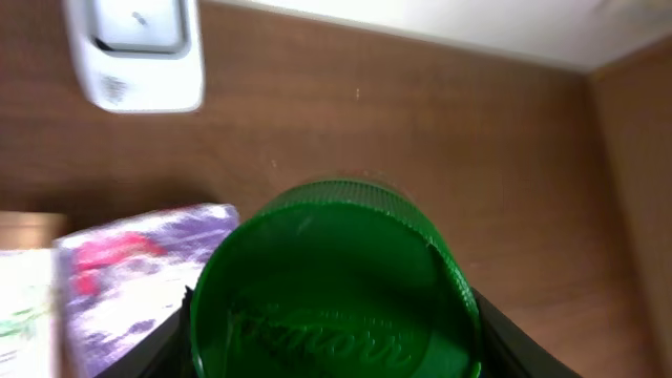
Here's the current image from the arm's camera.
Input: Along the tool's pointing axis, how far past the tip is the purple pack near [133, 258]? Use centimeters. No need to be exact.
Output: Approx. 13cm.
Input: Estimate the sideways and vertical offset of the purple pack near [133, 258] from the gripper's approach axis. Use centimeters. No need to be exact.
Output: 15cm left, 8cm down.
